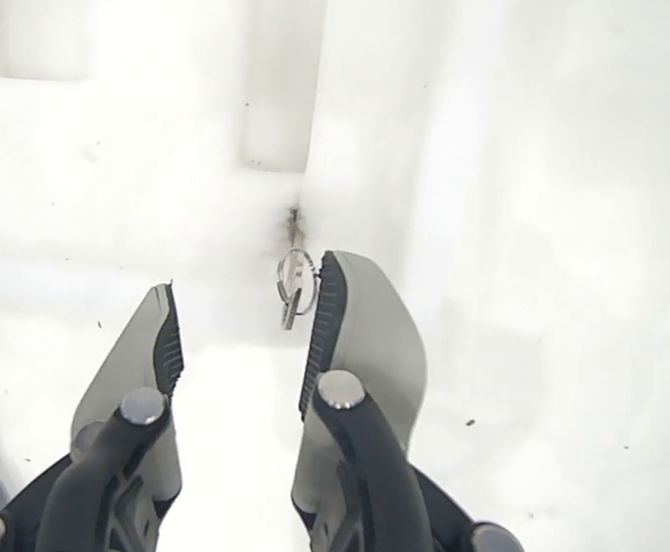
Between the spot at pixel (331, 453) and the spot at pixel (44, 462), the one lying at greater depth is the spot at pixel (44, 462).
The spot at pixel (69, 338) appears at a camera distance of 20.4 centimetres.
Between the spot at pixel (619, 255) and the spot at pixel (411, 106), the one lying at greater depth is the spot at pixel (619, 255).
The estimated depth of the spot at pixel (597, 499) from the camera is 22.4 centimetres.
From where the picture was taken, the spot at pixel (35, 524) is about 6.5 centimetres away.
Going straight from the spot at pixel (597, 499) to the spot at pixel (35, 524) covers 24.2 centimetres.
